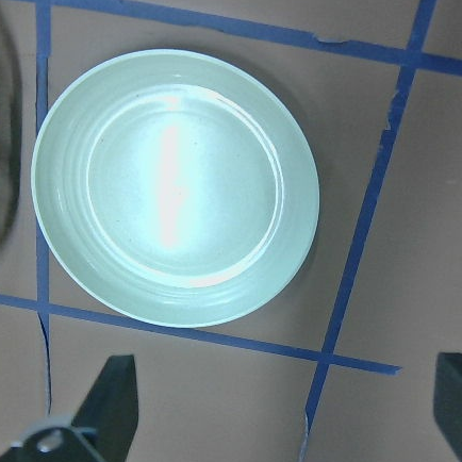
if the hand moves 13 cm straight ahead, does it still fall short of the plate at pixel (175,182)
yes
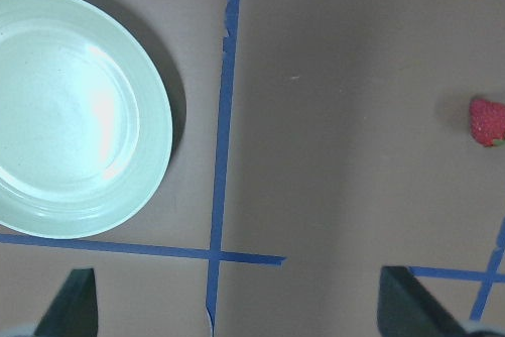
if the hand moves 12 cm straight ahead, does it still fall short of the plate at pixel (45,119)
yes
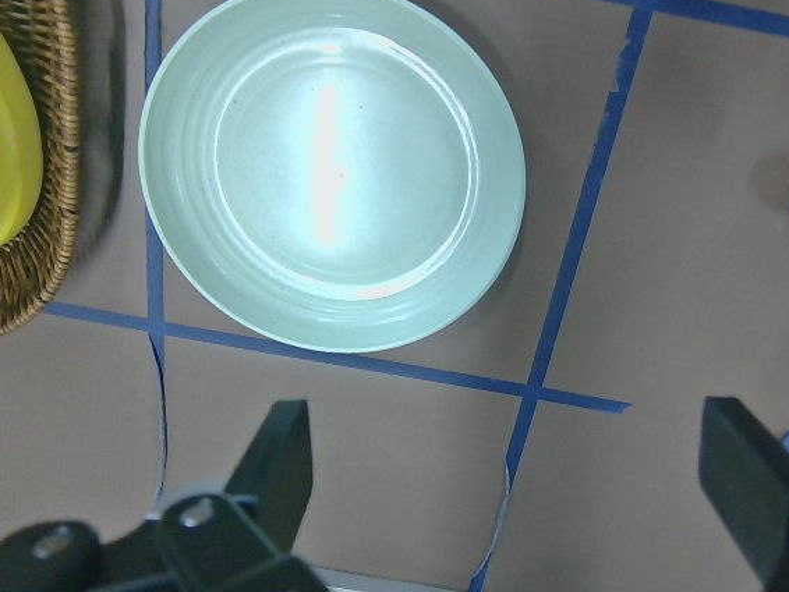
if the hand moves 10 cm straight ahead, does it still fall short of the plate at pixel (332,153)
yes
